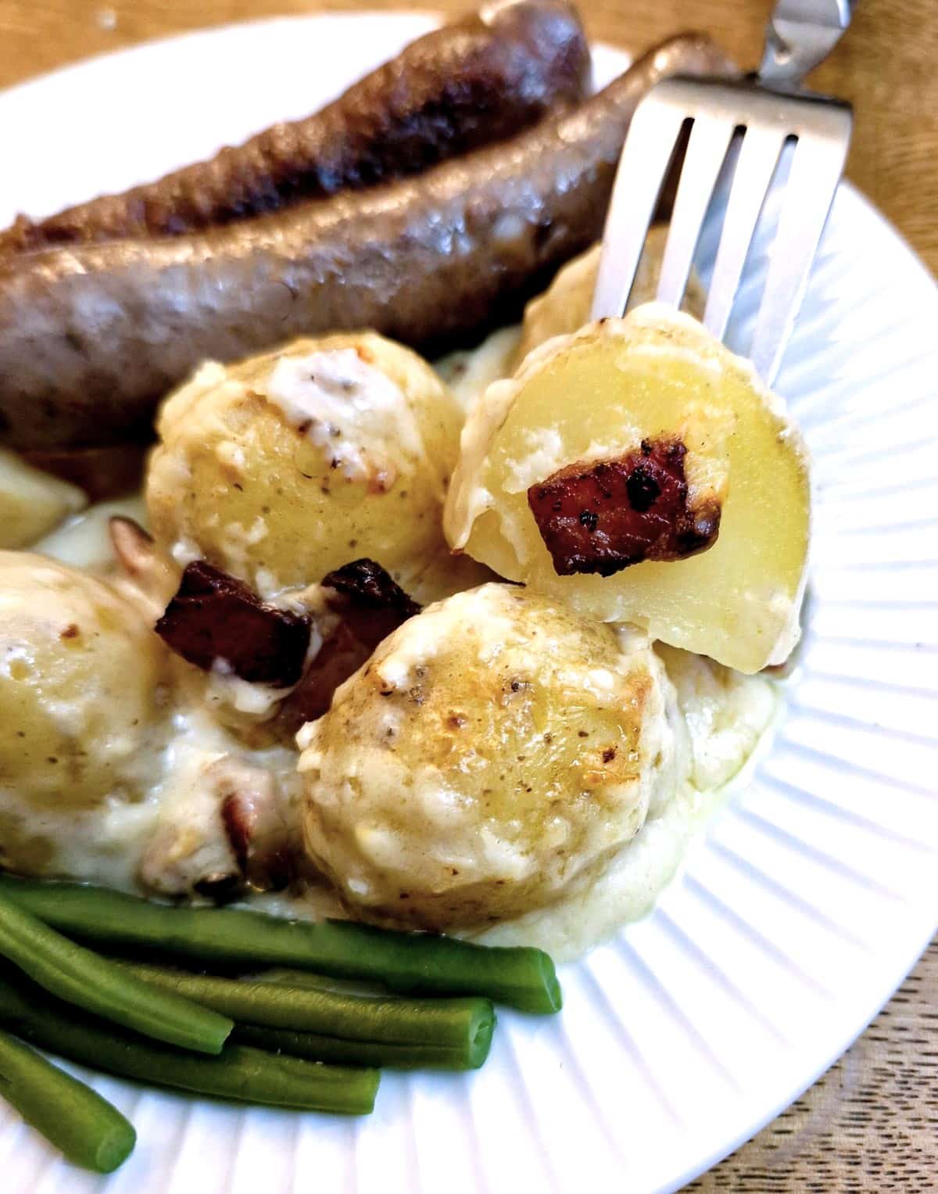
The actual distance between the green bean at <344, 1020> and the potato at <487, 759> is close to 3.5 centimetres.
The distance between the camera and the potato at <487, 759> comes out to 16.0 centimetres.
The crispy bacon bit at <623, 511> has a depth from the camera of 16.3 centimetres.
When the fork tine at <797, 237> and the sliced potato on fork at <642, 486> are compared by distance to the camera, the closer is the sliced potato on fork.
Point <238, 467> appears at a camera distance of 18.1 centimetres.
